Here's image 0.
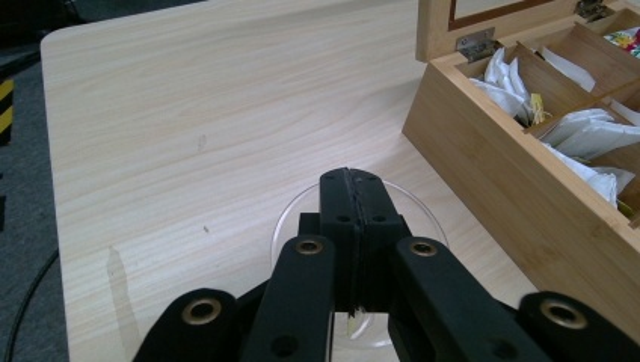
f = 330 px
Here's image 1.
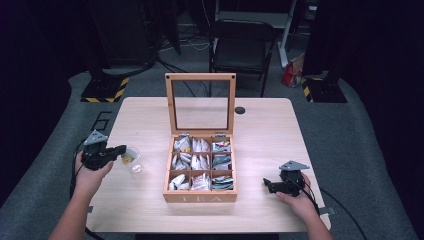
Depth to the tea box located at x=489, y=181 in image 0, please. 223 millimetres
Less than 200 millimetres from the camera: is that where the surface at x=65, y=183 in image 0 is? nope
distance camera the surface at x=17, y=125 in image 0 1135 millimetres
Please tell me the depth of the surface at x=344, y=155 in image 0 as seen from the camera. 275 millimetres
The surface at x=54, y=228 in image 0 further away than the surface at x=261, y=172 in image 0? yep
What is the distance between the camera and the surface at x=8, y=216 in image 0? 949 millimetres
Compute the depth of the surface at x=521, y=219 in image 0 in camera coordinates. 210 millimetres
